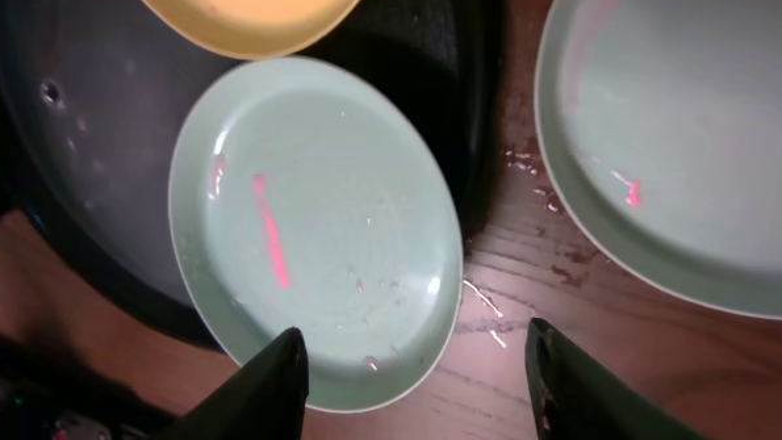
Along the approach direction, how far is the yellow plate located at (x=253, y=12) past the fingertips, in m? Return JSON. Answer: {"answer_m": 0.162}
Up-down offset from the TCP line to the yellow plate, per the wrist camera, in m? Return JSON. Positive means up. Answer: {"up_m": 0.069}
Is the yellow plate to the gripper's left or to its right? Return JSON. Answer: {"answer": "left"}
